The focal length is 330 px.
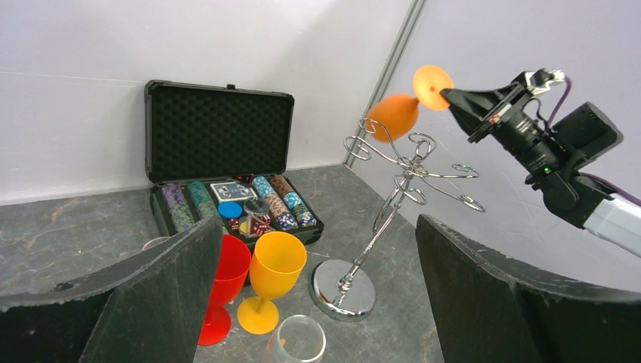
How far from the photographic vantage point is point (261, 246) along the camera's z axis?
19.95 inches

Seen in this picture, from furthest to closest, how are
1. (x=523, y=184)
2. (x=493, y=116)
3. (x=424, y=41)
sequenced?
(x=424, y=41) → (x=523, y=184) → (x=493, y=116)

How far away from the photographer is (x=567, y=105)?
709 mm

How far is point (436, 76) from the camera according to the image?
0.515m

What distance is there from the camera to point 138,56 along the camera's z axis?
0.607 meters

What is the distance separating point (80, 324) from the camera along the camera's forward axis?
61 mm

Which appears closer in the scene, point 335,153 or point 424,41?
point 424,41

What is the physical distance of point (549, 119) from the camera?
712mm

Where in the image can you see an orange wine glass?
[394,116]

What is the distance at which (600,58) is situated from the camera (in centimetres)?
66.0

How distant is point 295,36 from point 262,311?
24.15 inches

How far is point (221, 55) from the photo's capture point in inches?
27.58

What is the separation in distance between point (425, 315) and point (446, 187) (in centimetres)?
38.4

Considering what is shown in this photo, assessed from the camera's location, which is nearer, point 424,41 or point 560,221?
point 560,221

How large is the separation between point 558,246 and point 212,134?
0.832 m

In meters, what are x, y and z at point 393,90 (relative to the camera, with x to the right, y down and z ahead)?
(0.215, -0.293, 1.036)

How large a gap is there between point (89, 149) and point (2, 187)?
0.497ft

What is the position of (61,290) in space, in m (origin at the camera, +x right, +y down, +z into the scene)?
(-0.057, 0.024, 0.070)
